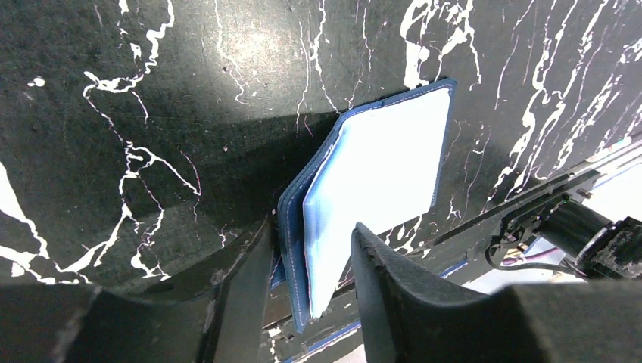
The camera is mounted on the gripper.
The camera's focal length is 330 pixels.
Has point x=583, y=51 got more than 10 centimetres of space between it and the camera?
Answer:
Yes.
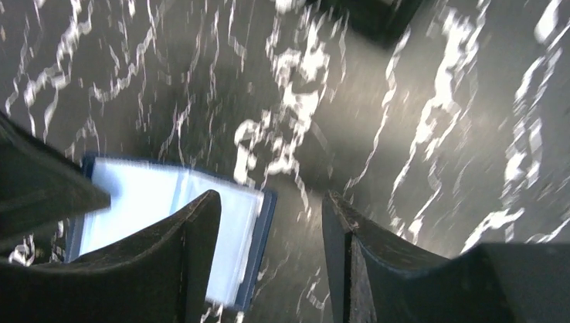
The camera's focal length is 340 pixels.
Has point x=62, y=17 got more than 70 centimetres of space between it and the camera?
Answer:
No.
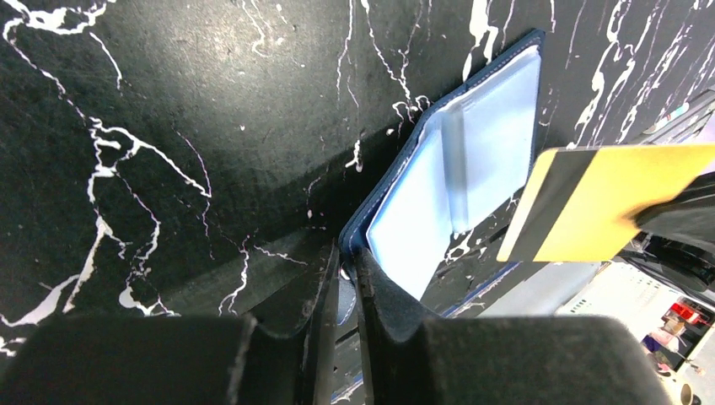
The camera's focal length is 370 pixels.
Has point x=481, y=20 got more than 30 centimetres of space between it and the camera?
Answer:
No.
